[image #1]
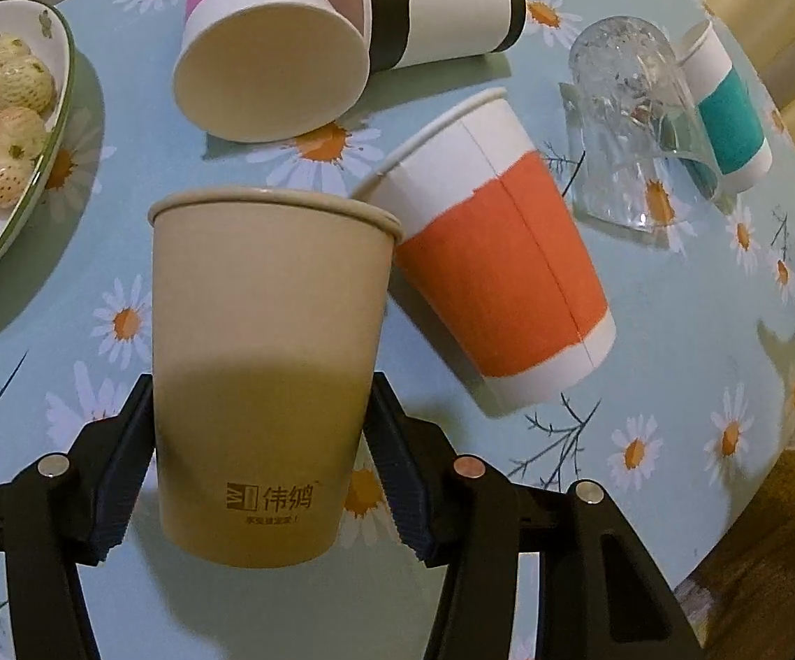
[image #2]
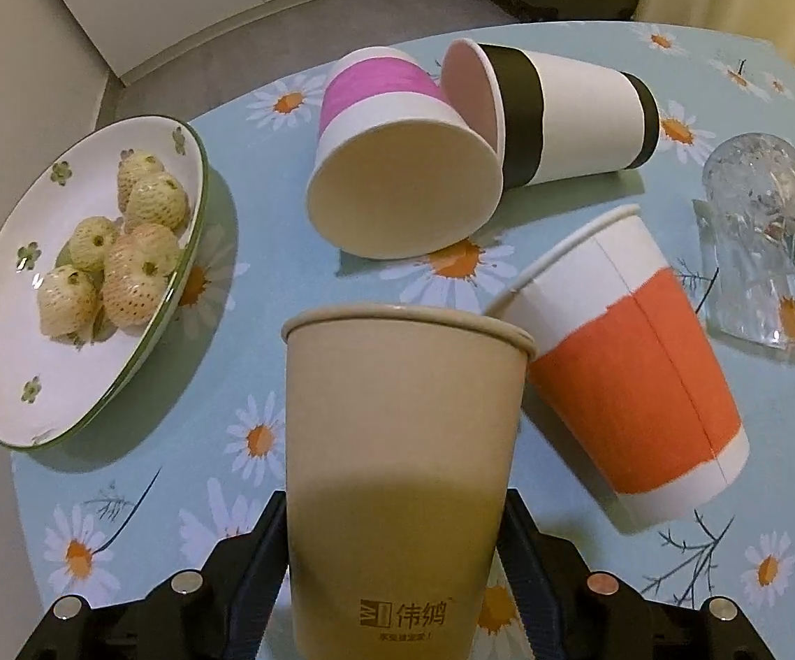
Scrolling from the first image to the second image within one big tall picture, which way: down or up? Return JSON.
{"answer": "up"}
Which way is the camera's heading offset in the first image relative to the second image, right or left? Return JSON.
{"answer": "right"}
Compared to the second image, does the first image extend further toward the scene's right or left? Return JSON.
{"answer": "right"}
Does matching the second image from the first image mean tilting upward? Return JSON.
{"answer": "yes"}
